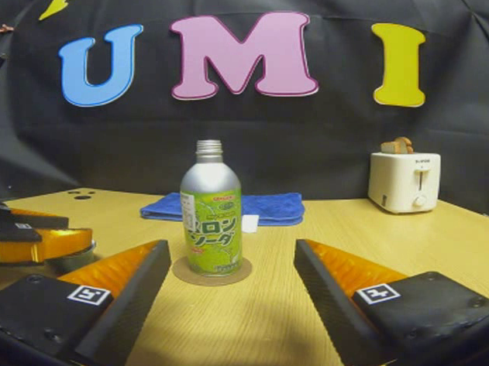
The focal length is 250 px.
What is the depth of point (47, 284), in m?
0.07
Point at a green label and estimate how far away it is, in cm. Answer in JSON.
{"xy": [211, 208], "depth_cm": 23.5}
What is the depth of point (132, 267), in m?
0.11
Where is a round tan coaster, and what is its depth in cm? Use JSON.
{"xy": [184, 272], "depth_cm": 27.3}
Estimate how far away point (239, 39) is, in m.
0.56
